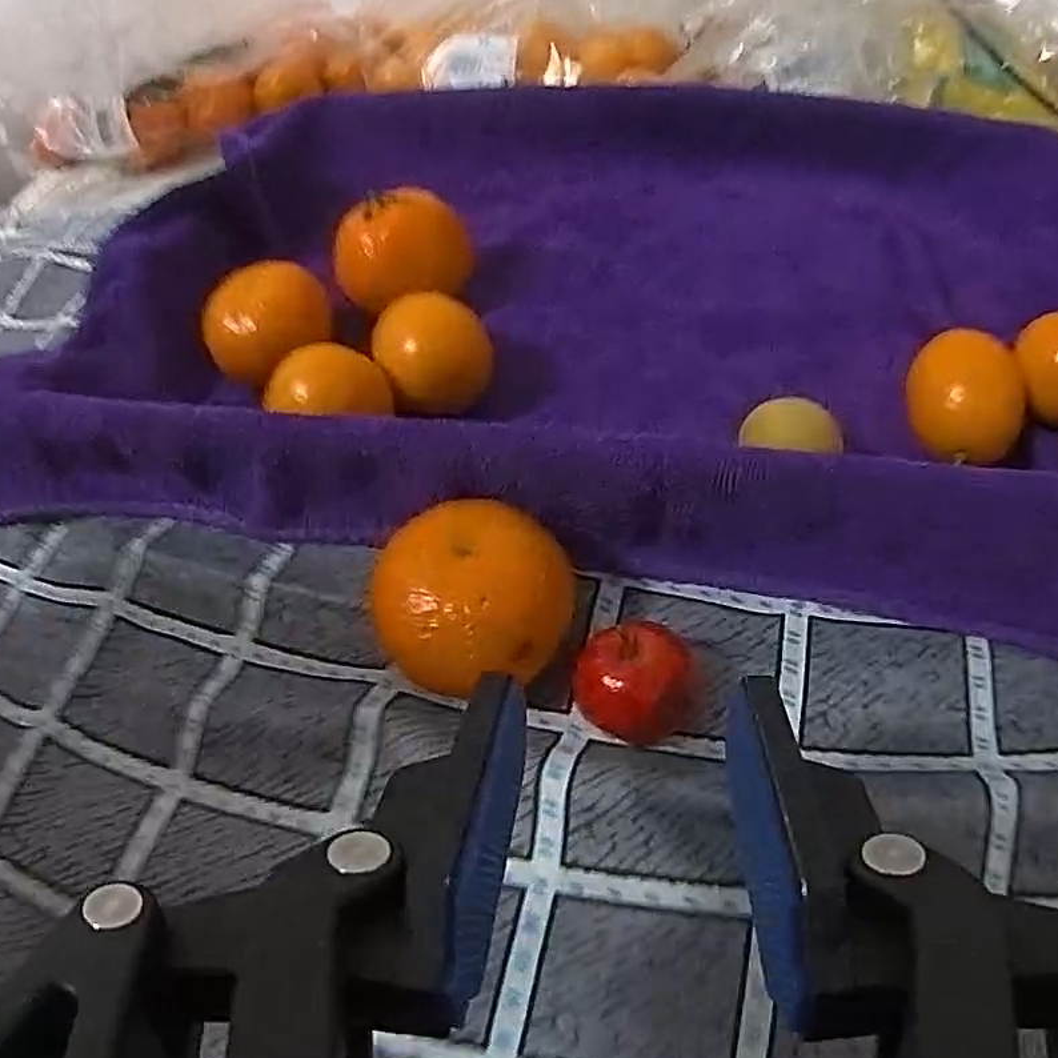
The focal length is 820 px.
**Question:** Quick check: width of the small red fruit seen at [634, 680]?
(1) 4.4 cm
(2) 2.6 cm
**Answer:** (2)

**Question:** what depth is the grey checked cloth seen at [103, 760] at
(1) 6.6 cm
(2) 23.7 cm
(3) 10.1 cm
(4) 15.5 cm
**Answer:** (4)

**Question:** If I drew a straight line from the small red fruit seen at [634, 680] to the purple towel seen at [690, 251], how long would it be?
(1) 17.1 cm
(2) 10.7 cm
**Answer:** (1)

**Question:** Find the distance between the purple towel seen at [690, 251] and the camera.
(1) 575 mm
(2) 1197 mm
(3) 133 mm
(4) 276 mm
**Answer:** (4)

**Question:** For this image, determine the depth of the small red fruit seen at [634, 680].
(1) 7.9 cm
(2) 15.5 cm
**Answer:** (2)

